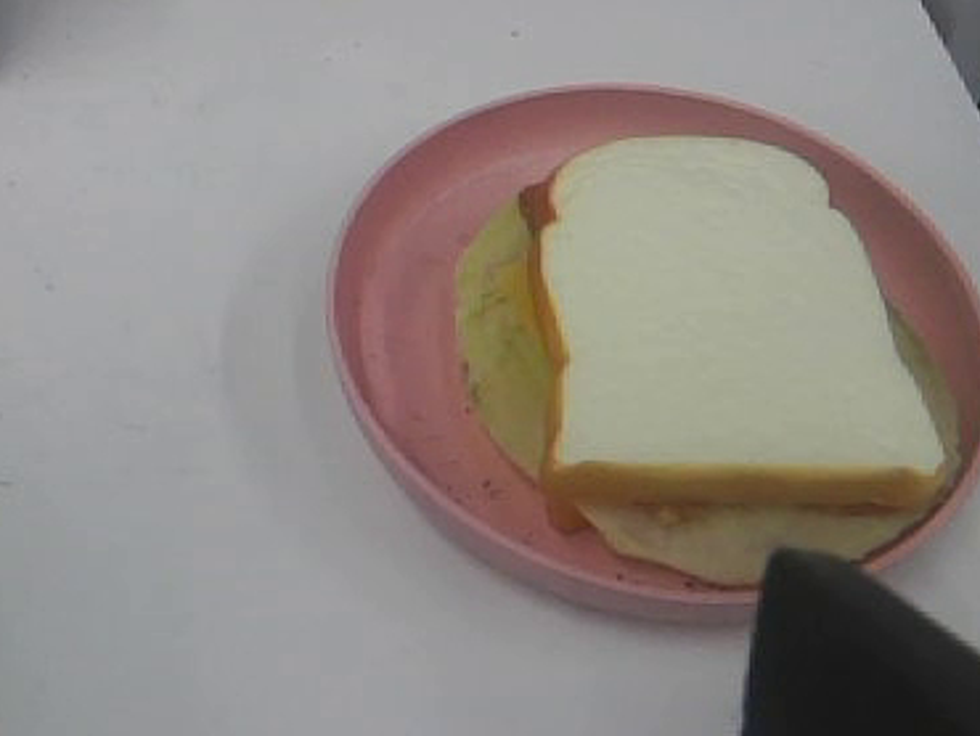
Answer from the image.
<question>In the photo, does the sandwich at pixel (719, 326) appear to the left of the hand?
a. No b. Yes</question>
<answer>a.</answer>
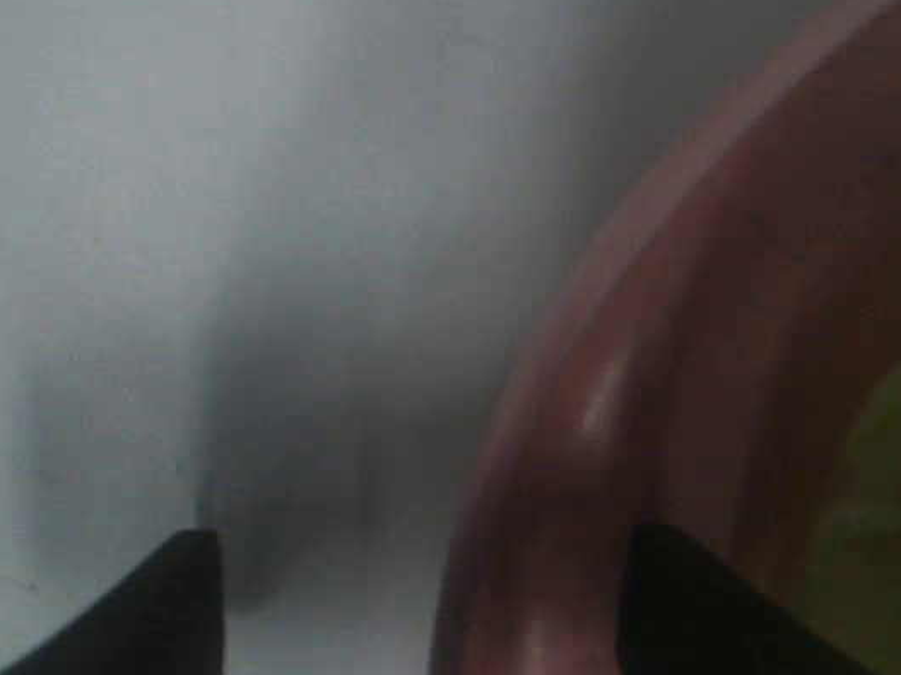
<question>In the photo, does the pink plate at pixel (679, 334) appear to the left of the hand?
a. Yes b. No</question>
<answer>b.</answer>
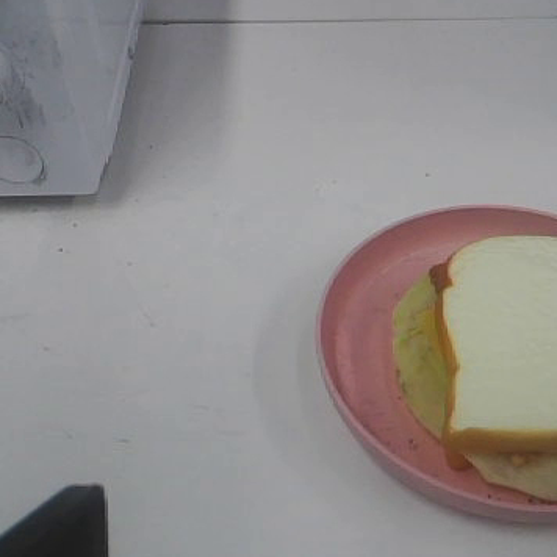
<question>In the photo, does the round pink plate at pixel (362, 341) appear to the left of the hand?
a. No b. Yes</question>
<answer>a.</answer>
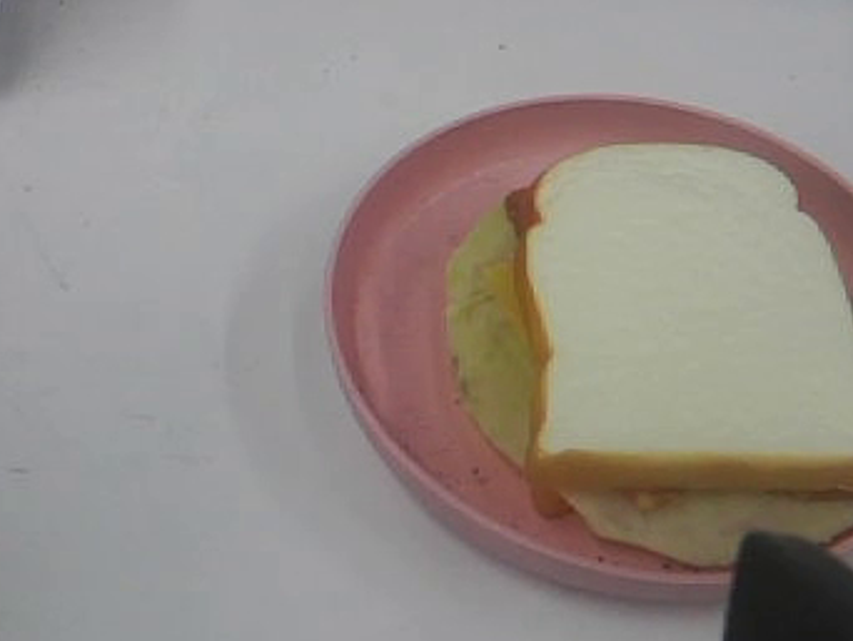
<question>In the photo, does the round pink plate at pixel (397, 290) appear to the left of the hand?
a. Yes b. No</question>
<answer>b.</answer>
